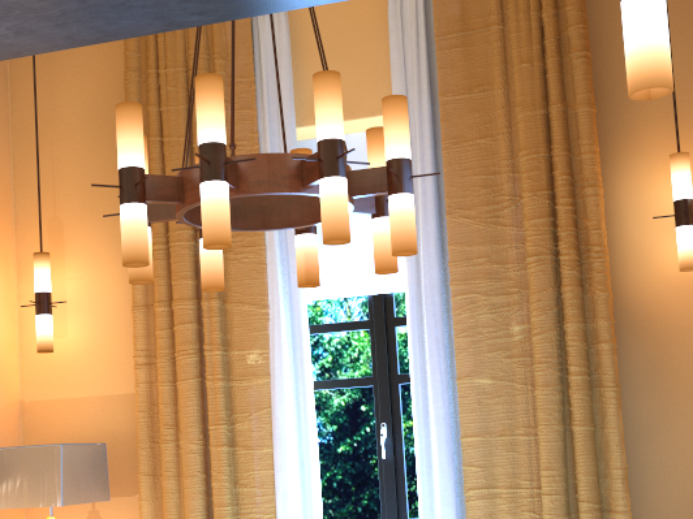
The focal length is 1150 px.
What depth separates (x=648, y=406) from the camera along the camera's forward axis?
5.40m

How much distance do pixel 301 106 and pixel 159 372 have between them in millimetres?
1565

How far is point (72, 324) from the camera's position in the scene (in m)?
6.24

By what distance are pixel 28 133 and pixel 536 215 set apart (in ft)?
9.52

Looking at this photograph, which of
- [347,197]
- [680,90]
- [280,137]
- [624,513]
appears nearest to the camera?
[347,197]

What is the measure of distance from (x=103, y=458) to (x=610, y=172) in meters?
2.88

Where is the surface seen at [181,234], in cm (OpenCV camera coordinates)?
(-84, -12, 591)

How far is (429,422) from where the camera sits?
220 inches

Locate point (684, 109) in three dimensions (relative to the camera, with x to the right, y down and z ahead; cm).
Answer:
(159, -70, 556)

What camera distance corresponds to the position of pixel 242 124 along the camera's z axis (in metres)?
5.97

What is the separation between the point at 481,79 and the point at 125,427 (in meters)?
2.56

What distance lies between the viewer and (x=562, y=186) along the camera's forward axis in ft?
17.9

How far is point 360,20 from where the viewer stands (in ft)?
19.9

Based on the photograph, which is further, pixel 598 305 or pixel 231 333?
pixel 231 333

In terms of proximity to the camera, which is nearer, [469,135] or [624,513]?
[624,513]

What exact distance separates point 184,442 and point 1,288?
1.39 meters

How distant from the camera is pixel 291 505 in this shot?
561cm

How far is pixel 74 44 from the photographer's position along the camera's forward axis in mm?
2232

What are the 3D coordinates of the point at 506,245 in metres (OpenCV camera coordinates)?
(0.76, -0.06, 5.54)

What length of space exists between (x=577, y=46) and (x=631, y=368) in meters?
1.53

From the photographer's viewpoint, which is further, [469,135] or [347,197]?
[469,135]

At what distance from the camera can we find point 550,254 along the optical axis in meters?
5.41

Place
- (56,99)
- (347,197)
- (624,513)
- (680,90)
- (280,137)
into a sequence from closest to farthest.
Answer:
(347,197) < (624,513) < (680,90) < (280,137) < (56,99)
